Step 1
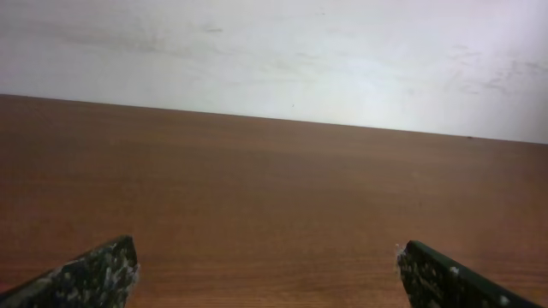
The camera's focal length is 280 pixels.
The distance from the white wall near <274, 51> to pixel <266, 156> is 23.0 cm.
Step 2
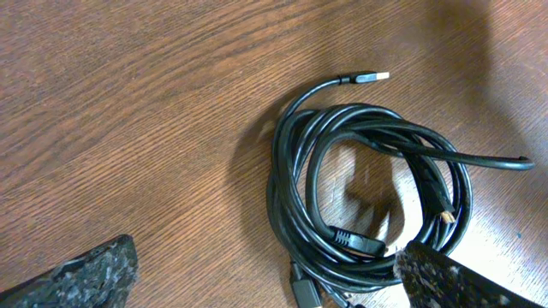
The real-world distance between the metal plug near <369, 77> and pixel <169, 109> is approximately 14.2 cm.
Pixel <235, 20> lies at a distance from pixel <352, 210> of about 16.0 cm.
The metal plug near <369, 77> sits 20.2 cm from the camera.
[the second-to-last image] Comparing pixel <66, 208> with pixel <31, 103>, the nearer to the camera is pixel <66, 208>.
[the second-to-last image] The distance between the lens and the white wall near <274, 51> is 56.7 cm.
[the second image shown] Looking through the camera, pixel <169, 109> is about 17.8 cm away.
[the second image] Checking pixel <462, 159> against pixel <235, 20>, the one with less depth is pixel <462, 159>.
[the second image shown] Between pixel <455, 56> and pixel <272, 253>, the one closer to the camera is pixel <272, 253>.
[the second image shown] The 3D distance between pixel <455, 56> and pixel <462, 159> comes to 13.7 cm.
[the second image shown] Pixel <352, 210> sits 19.3 cm from the camera.
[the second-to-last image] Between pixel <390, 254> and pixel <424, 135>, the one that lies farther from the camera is pixel <424, 135>.
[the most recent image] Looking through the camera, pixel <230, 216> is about 17.4 cm away.
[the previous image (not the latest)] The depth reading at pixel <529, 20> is 58.3 cm.
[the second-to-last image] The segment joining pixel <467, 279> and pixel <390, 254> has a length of 29.2 cm.
